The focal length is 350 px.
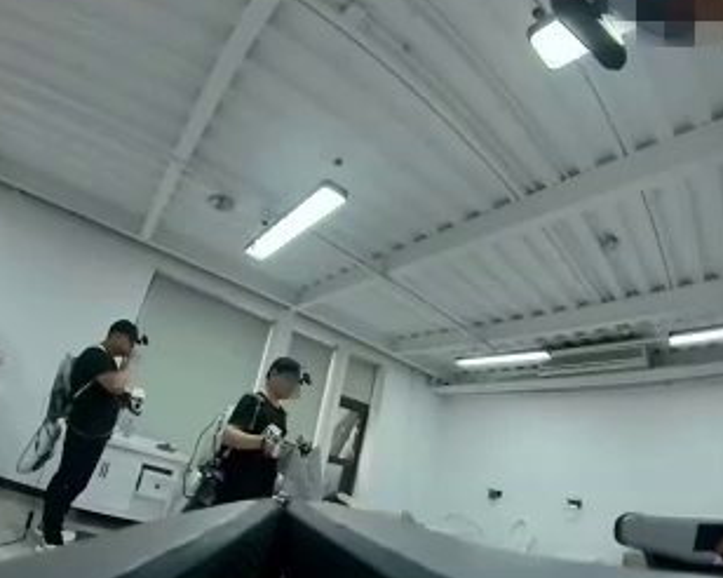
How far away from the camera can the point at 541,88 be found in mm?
1661

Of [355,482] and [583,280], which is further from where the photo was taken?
[355,482]

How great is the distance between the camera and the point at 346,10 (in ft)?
4.652

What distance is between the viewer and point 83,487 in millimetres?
1552

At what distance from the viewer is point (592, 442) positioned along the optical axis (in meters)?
3.828

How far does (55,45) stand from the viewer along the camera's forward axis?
1413mm

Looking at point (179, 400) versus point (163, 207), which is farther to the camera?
point (179, 400)

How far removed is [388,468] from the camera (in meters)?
4.387

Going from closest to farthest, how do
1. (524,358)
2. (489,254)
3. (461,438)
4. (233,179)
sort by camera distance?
1. (233,179)
2. (489,254)
3. (524,358)
4. (461,438)

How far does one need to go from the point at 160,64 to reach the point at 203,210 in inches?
54.58

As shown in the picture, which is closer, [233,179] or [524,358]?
[233,179]

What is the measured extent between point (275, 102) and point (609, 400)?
462.6cm

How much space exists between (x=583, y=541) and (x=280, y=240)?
4.657m

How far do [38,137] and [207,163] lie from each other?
148.0cm

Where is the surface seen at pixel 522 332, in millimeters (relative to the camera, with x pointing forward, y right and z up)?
(3763, 1727, -430)

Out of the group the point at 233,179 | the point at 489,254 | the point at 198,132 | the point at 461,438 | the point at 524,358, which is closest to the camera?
the point at 198,132

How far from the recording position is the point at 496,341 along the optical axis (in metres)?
4.008

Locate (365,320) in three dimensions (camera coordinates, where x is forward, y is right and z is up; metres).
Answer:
(4.560, 0.052, -0.401)

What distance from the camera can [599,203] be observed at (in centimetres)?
201.0

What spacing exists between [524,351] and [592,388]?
47.42 inches

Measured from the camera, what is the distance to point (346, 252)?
9.751 ft

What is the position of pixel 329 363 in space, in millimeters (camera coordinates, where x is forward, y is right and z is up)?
(4511, -393, -953)

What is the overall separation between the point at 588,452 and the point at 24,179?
6.655m
